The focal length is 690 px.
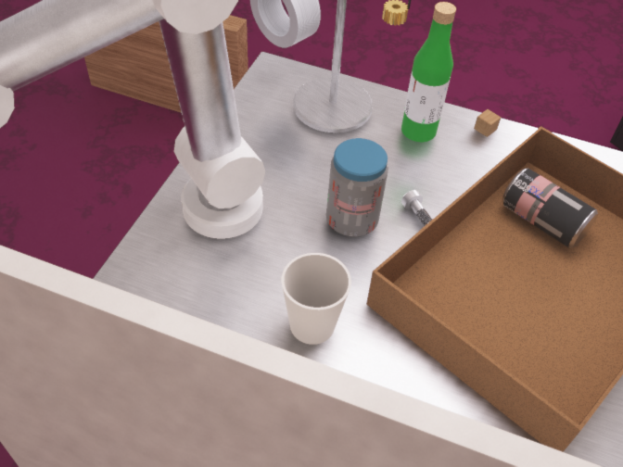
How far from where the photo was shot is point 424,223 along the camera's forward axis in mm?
1012

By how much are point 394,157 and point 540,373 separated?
416 mm

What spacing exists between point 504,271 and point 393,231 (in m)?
0.168

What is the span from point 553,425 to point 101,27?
25.79 inches

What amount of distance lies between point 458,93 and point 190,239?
149.5 centimetres

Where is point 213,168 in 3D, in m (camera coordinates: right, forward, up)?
(-0.126, 0.897, 0.084)

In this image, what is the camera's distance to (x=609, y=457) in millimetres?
814

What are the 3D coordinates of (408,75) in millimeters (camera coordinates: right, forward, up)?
(322, 2304, 525)

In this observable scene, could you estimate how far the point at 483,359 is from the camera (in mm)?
811

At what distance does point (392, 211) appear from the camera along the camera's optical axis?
3.431 feet

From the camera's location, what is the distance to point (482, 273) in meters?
0.975

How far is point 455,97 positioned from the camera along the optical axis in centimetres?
224.1

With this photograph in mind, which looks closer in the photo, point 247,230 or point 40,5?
point 40,5

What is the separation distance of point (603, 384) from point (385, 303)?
29.1 centimetres

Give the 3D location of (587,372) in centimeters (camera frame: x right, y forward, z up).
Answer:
(35.1, 88.2, -17.6)

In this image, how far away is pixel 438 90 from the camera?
1067 millimetres

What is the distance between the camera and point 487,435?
0.439m

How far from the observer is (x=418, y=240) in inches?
36.74

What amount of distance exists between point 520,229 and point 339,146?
307 mm
